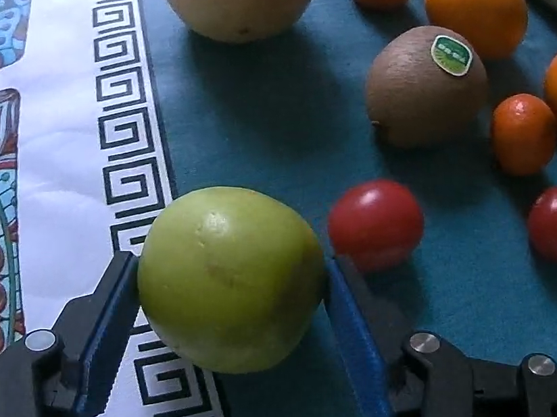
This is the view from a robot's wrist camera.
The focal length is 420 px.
Select true or false: the red tomato at [376, 224] is to the left of the green apple.
(A) false (B) true
Answer:
(A)
Turn this picture upside down. Is the green apple then on the left or right of the red tomato at [376, 224]?
(A) left (B) right
Answer:
(B)
